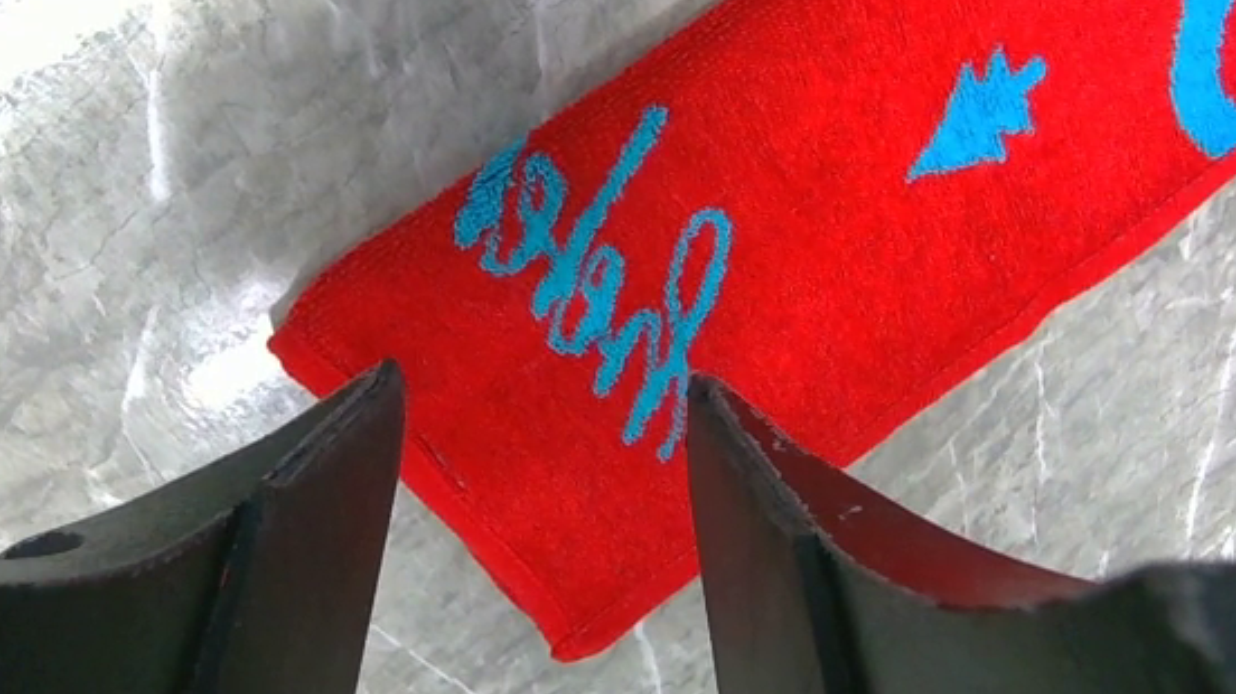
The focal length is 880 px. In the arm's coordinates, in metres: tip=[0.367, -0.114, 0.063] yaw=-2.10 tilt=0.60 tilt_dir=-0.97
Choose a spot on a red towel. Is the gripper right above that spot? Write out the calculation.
Red towel: pixel (840, 191)
Going straight down, the gripper lands at: (490, 297)
Error right in the picture ~ 0.084 m
Error up in the picture ~ 0.018 m
Picture right, in the arm's axes = (cos(yaw), sin(yaw)) = (cos(-2.10), sin(-2.10)) = (-0.505, -0.863)
Picture up, in the arm's axes = (-sin(yaw), cos(yaw)) = (0.863, -0.505)
Move = error right * picture right + error up * picture up = 0.084 * (-0.505, -0.863) + 0.018 * (0.863, -0.505) = (-0.027, -0.082) m
New position = tip + move = (0.367, -0.114) + (-0.027, -0.082) = (0.340, -0.196) m
Length of the move = sqrt((-0.027)**2 + (-0.082)**2) = 0.086 m
Lined up (within 0.02 m)? 0.086 >= 0.02, so no
